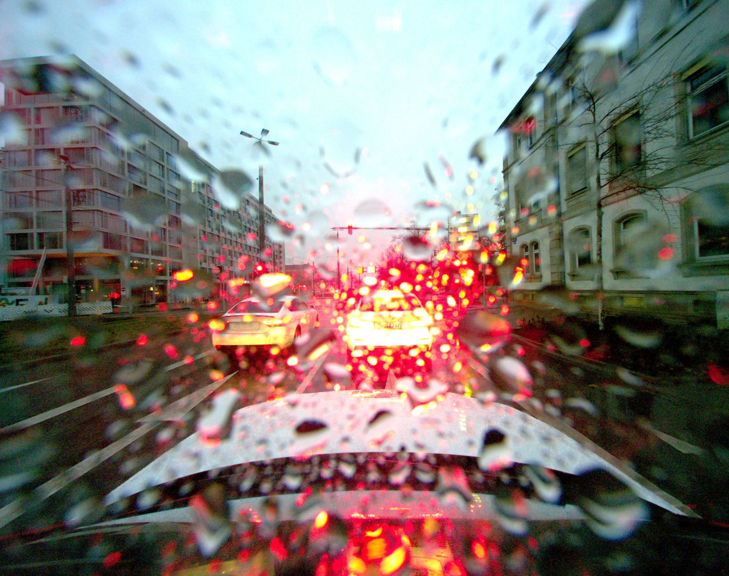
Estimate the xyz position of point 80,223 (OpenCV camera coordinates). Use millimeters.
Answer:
(-42721, -9244, 40366)

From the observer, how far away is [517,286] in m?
18.1

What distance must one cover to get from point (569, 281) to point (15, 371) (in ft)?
61.8

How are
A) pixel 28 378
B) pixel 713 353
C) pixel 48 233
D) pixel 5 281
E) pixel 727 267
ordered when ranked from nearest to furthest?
pixel 713 353 → pixel 28 378 → pixel 727 267 → pixel 48 233 → pixel 5 281

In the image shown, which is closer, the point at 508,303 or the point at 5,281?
the point at 508,303

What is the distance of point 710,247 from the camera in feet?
26.3

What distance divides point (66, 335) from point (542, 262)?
2250 cm

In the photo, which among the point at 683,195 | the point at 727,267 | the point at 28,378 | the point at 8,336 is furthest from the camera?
the point at 8,336

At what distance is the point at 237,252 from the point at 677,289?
8375 centimetres

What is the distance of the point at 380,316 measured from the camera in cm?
530

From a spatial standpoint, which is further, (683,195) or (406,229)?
(406,229)

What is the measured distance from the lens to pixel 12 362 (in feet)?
19.0

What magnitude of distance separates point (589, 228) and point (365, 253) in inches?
2317

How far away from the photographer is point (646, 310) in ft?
31.6

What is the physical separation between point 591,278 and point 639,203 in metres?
3.53

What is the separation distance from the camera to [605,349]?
547 centimetres

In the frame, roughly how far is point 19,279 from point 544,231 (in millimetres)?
73516

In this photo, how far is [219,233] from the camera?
68656 mm

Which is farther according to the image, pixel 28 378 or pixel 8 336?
pixel 8 336

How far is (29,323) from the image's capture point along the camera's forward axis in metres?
17.7

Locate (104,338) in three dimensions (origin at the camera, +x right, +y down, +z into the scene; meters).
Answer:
(-8.87, 1.73, 9.11)

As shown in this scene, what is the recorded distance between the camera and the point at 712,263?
7714 mm

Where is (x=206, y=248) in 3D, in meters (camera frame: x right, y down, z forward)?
(-37.55, -8.52, 62.74)
